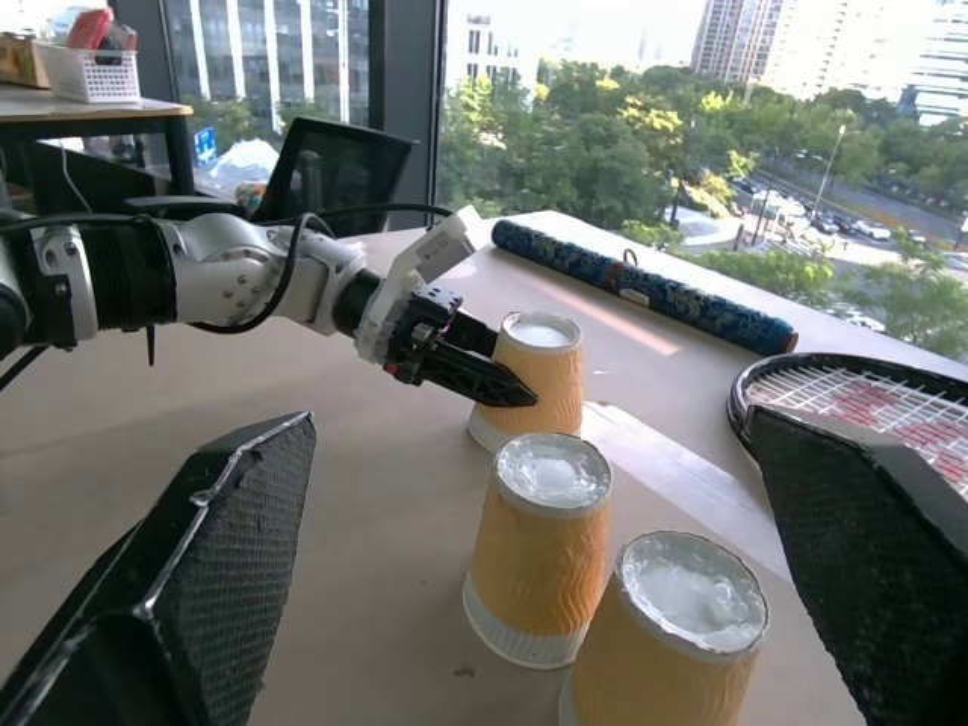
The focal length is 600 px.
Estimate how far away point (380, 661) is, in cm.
26.4
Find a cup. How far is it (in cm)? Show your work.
Pixel: (536, 578)
Opposite edges: (514, 662), (570, 436)
Size in pixels = √((570 − 514)² + (662 − 436)²) = 233 px
True size ≈ 10.3 cm
Distance = focal length × true size / size in pixels = 600 × 10.3 / 233 = 26.5 cm
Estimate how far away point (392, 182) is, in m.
1.18
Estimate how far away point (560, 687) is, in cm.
25.9
